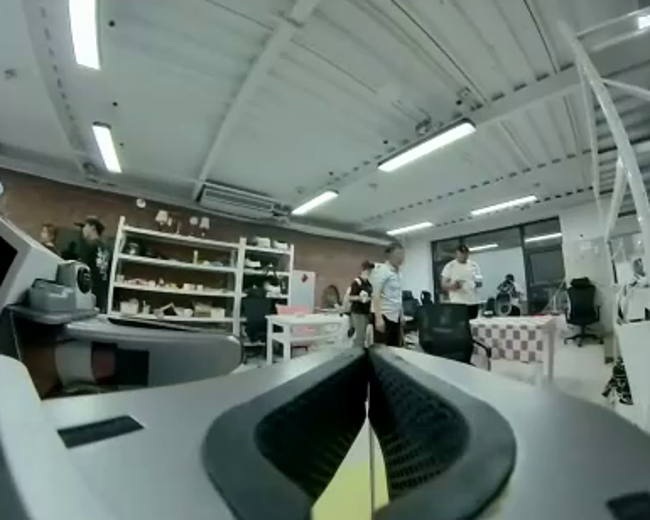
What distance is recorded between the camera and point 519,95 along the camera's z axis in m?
1.556

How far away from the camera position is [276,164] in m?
3.462

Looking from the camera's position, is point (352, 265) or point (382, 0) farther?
point (352, 265)

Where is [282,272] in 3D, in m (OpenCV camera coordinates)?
(-0.787, 0.241, 4.831)

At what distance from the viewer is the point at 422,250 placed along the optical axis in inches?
195.05

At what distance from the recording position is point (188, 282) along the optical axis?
410.4cm

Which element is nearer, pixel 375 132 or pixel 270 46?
pixel 270 46

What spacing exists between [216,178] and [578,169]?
557.6 centimetres

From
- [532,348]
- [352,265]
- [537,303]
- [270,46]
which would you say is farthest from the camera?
[352,265]

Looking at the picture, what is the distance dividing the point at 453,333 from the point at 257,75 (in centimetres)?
259.5

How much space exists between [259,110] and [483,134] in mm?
2512

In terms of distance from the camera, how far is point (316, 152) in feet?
10.185

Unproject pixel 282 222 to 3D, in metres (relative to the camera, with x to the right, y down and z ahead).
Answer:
(-0.849, -0.741, 5.070)

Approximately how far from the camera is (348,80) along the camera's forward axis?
1861 mm

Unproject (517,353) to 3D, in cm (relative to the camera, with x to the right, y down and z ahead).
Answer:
(150.3, 81.8, 168.1)

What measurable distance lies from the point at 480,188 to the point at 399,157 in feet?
7.526

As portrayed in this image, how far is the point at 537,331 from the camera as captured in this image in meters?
1.558

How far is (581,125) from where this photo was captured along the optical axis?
5.726ft

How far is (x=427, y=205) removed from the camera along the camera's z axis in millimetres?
4582

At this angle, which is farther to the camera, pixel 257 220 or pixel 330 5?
pixel 257 220

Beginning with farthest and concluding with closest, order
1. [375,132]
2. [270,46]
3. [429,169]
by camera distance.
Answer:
[429,169], [375,132], [270,46]

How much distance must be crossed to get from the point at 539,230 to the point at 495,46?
3.861m

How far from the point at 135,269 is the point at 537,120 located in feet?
18.827
